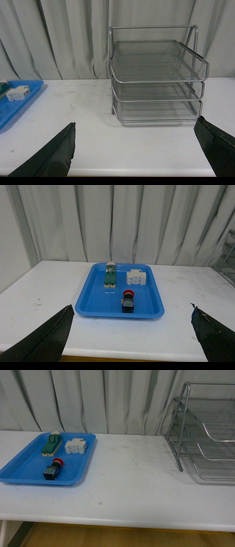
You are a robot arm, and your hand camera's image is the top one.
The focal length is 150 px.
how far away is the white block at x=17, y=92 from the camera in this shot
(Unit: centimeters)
55.3 centimeters

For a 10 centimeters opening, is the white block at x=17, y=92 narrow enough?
Yes

